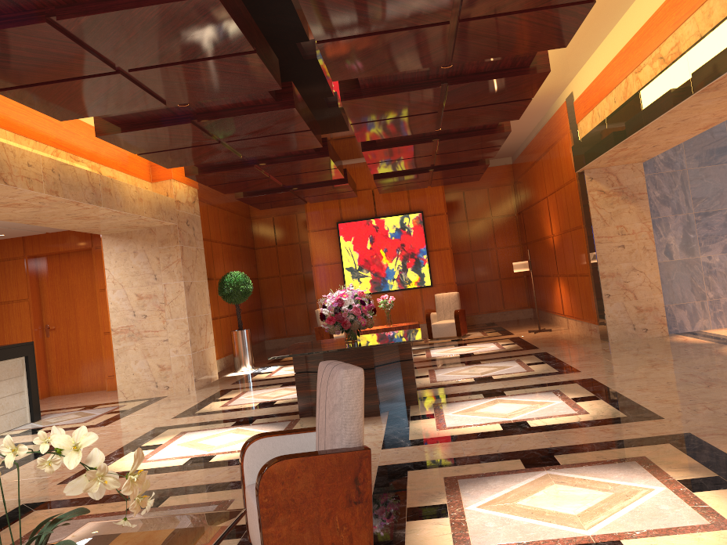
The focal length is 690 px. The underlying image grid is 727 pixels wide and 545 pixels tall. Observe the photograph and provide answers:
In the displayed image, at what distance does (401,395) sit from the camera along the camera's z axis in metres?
7.59

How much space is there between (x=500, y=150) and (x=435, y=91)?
9.94m

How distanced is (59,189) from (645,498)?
6.55m

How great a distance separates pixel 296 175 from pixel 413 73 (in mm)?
4760

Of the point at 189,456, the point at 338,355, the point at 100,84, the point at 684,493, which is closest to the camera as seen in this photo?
the point at 684,493

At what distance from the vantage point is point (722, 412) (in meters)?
5.60

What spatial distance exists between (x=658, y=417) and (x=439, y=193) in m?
10.6

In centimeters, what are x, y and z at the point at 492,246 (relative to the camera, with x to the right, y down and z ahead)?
(332, -68, 1785)

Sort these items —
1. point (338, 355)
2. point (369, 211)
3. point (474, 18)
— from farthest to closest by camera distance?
point (369, 211)
point (338, 355)
point (474, 18)

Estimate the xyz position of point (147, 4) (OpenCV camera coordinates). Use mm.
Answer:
(-1366, -1698, 4322)

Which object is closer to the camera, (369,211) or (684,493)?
(684,493)

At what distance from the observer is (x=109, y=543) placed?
274 centimetres

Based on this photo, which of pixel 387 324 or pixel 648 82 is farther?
pixel 387 324

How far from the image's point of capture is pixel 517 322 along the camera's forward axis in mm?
16987

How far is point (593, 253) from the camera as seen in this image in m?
11.1

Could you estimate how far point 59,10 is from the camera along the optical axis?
172 inches

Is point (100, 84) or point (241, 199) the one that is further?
point (241, 199)

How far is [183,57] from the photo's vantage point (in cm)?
530

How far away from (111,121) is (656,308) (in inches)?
329

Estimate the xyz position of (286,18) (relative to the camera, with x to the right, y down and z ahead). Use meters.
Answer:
(-0.79, -2.60, 6.99)

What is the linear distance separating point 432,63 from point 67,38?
3.08 m

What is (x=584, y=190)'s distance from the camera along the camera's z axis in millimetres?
11054

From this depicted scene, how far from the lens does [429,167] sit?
1282cm
